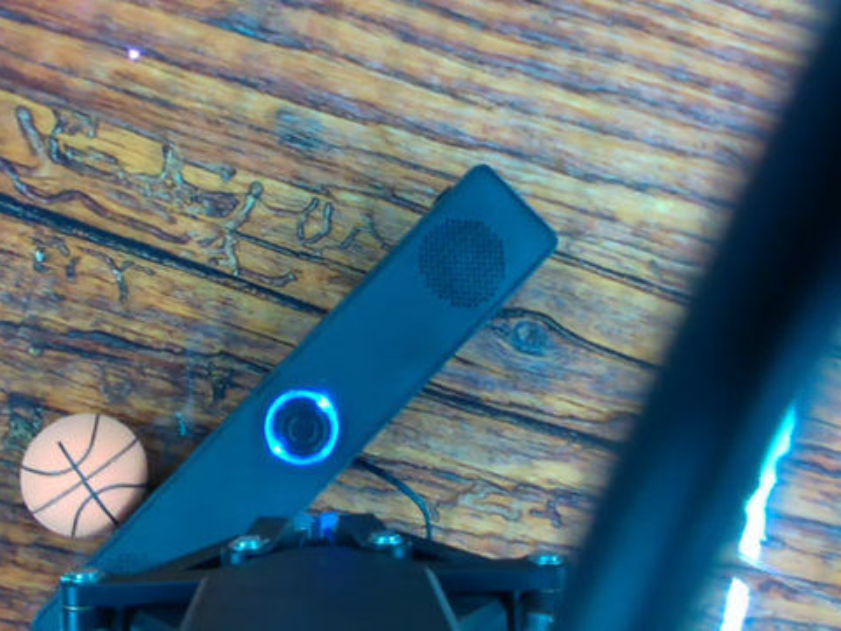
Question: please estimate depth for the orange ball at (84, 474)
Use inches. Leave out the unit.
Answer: 14.8

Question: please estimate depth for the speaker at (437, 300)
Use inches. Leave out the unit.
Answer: 15.5

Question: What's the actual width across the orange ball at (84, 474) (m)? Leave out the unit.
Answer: 0.059

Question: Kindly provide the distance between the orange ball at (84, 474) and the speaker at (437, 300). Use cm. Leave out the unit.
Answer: 19.0

